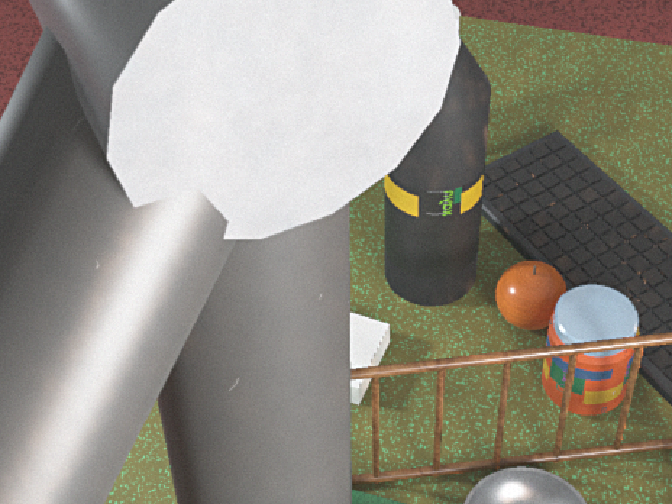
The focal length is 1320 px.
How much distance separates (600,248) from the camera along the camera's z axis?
4.165 feet

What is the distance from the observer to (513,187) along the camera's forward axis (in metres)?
1.326

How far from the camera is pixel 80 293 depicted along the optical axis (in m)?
0.353

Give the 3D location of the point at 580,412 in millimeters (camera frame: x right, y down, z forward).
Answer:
(210, 138, 1156)

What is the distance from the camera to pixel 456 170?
111.9 centimetres

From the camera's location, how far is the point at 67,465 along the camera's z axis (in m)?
0.367

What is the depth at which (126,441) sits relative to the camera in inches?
15.21

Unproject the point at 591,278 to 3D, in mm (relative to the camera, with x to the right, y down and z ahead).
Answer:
(238, 25, 1249)

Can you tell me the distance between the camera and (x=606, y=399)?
3.750ft

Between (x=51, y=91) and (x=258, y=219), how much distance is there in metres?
0.068

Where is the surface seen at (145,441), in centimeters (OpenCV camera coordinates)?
(-16.7, 16.6, 115.8)

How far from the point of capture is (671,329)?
3.954 feet

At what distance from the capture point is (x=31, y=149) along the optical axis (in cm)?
35.5

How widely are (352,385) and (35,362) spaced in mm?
815
